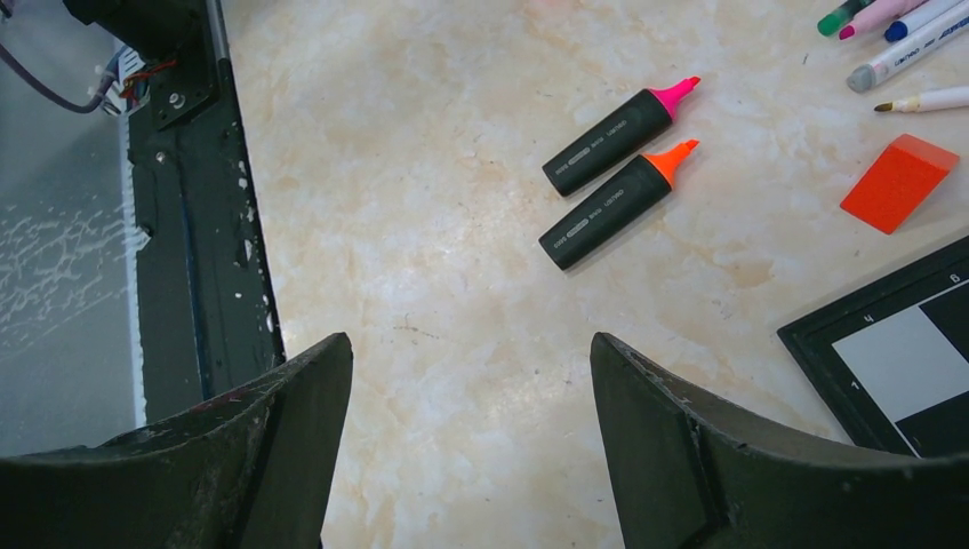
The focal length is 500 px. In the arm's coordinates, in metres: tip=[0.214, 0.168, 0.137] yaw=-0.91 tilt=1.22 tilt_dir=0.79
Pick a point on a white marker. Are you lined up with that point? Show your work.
White marker: at (896, 56)
Where the gripper would land, going straight down: (553, 390)
Gap right in the image ≈ 0.183 m
Gap up in the image ≈ 0.153 m
Image right, in the arm's axes = (cos(yaw), sin(yaw)) = (cos(-0.91), sin(-0.91)) = (0.614, -0.790)
Image up, in the arm's axes = (-sin(yaw), cos(yaw)) = (0.790, 0.614)
Move = gap right × image right + gap up × image up = 0.183 × (0.614, -0.790) + 0.153 × (0.790, 0.614) = (0.233, -0.051) m
Goal = tip + move = (0.214, 0.168) + (0.233, -0.051) = (0.447, 0.117) m
Length of the move = √(0.233² + (-0.051)²) = 0.239 m
Lined up (within 0.02 m)? 0.239 ≥ 0.02, so no
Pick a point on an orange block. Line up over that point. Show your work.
Orange block: at (913, 165)
Where the gripper would land, going straight down: (553, 390)
Gap right in the image ≈ 0.171 m
Gap up in the image ≈ 0.088 m
Image right, in the arm's axes = (cos(yaw), sin(yaw)) = (cos(-0.91), sin(-0.91)) = (0.614, -0.790)
Image up, in the arm's axes = (-sin(yaw), cos(yaw)) = (0.790, 0.614)
Move = gap right × image right + gap up × image up = 0.171 × (0.614, -0.790) + 0.088 × (0.790, 0.614) = (0.175, -0.081) m
Goal = tip + move = (0.214, 0.168) + (0.175, -0.081) = (0.389, 0.087) m
Length of the move = √(0.175² + (-0.081)²) = 0.193 m
Lined up to begin with (within 0.02 m)? 0.193 ≥ 0.02, so no
